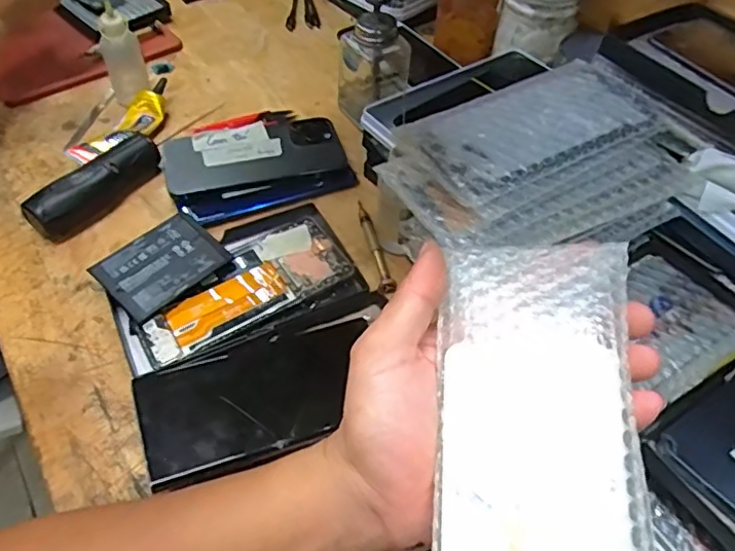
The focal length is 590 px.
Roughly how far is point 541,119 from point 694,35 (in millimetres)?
152

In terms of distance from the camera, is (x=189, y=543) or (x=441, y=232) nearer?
(x=189, y=543)

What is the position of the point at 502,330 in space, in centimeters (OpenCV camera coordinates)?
(5.8, 2.4, 26.3)

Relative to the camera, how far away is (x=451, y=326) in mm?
275

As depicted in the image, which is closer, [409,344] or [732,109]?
[409,344]

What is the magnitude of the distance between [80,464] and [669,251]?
44.2 centimetres

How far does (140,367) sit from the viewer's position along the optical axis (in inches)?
15.00

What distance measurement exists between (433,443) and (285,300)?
0.663 feet

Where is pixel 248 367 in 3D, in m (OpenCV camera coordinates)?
(-0.078, 0.060, 0.382)

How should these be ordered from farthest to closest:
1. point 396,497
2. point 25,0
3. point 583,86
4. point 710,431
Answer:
point 25,0
point 583,86
point 710,431
point 396,497

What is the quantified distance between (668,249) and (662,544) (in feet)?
0.74

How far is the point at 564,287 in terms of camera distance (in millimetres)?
271

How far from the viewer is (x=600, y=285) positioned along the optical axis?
10.56 inches

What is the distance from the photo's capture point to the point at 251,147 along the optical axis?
51.7 centimetres

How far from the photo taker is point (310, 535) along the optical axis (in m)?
0.25

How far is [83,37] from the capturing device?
24.86 inches

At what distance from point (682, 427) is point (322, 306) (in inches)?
9.24

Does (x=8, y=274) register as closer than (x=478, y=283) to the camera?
No

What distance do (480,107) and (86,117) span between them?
0.38m

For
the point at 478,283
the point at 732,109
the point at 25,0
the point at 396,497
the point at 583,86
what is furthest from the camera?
the point at 25,0

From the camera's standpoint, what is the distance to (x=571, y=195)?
38.4 centimetres

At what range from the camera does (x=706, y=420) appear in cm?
35.0

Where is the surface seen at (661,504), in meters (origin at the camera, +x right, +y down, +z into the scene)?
(0.165, 0.129, 0.346)
